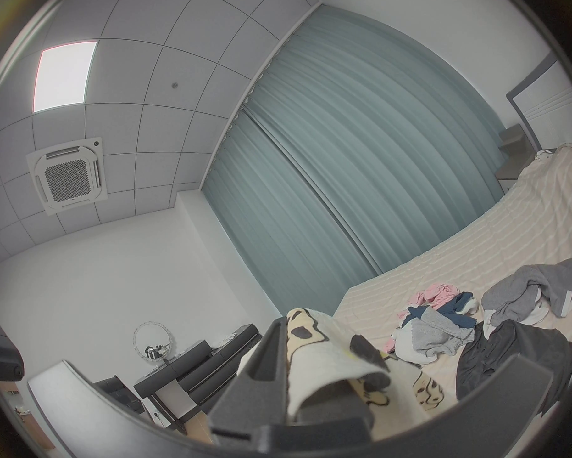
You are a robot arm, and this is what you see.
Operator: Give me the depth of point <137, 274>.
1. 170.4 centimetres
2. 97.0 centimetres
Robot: 1
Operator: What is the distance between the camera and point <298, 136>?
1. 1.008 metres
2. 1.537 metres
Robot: 2
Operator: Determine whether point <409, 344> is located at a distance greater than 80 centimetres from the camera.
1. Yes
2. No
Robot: 2
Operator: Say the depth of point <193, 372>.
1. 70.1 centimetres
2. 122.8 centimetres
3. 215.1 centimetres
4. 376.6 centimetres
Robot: 2
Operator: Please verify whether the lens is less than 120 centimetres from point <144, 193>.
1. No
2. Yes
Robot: 1
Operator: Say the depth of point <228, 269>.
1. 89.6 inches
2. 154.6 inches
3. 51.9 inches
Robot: 1
